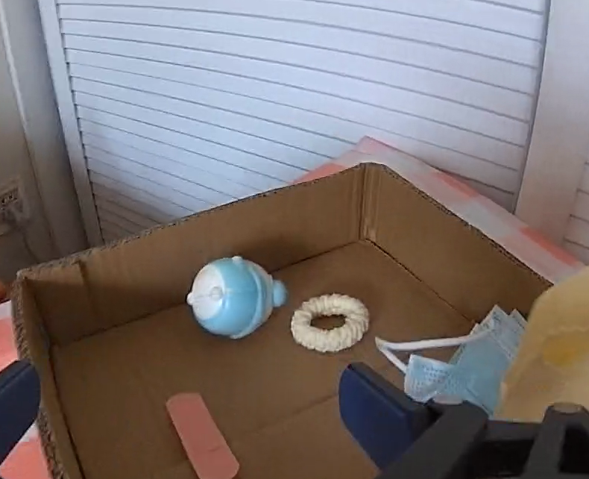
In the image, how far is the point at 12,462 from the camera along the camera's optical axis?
260mm

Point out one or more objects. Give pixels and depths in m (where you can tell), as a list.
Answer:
- white braided ring (329, 325)
- blue face mask (458, 368): 0.239 m
- blue round toy (232, 307): 0.305 m
- cardboard box (443, 215): 0.339 m
- pink strip (200, 437): 0.265 m

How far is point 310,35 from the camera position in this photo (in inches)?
21.88

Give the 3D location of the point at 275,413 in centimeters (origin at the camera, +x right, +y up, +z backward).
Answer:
(-0.8, -9.2, -28.4)

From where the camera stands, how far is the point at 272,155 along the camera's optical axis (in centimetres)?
67.3

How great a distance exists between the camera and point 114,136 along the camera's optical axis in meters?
0.845

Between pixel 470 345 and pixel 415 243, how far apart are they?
13.5 centimetres

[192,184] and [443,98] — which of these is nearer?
[443,98]

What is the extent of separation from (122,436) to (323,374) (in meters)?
0.116

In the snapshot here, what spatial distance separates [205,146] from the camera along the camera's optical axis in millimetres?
734

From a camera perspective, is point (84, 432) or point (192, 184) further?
point (192, 184)

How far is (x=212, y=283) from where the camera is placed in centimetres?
30.8

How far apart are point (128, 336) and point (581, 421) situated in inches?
11.29

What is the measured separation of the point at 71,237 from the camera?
1.023 meters

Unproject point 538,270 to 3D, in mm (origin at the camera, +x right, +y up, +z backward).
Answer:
(190, -23, -399)

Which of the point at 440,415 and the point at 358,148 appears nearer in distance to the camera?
the point at 440,415

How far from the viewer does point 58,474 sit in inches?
7.26

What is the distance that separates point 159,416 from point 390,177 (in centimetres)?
21.4
